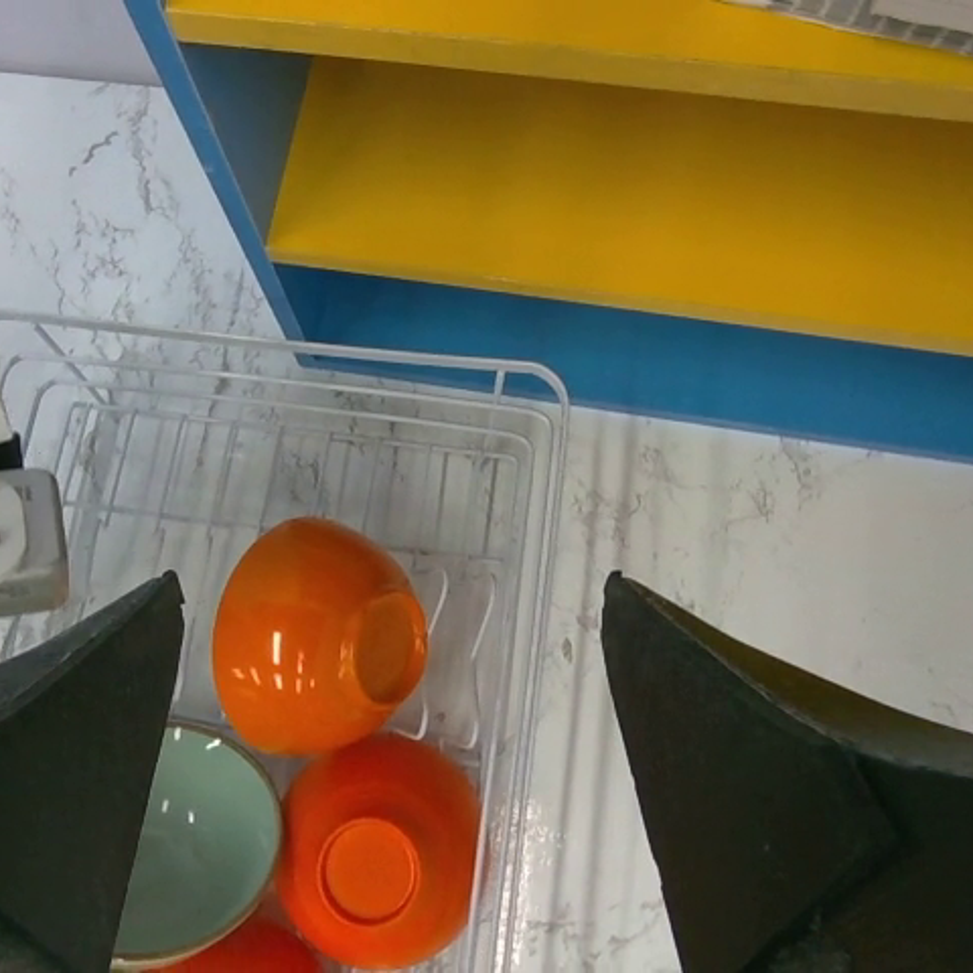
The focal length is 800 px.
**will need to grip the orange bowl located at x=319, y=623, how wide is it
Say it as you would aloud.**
ninety-eight millimetres

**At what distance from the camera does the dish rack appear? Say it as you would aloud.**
four hundred ninety-seven millimetres

